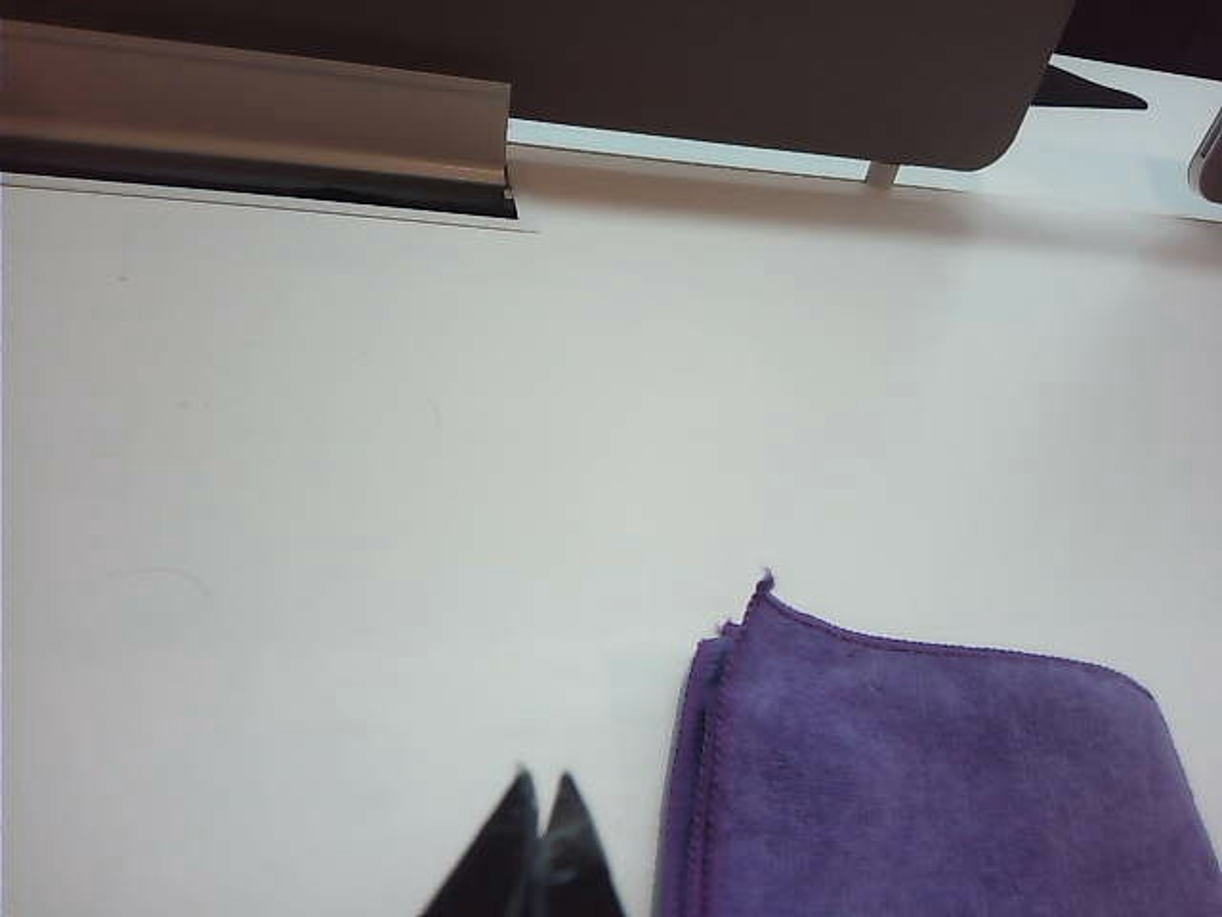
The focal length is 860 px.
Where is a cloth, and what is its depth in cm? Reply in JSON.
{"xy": [917, 784], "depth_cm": 24.6}
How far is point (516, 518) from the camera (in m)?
0.325
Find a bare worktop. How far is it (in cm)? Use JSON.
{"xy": [478, 440], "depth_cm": 35.9}
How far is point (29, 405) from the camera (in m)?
0.327
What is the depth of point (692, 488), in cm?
35.8
